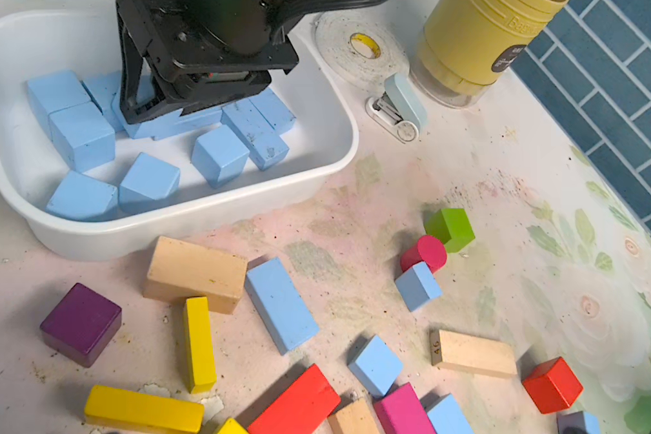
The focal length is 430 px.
**Question:** To put a marker next to the purple cube at (81, 323) on the side farthest from the tape roll, should it go on the left or right of the purple cube at (81, 323) in the photo?
(A) right (B) left
**Answer:** B

**Question:** Which way would a fan aimed from the tape roll at the purple cube at (81, 323) push the air, left or right as seen by the camera?
(A) right (B) left
**Answer:** B

**Question:** Is a left pan the correct fix for the white bin at (165, 230) being off-centre?
(A) yes (B) no
**Answer:** A

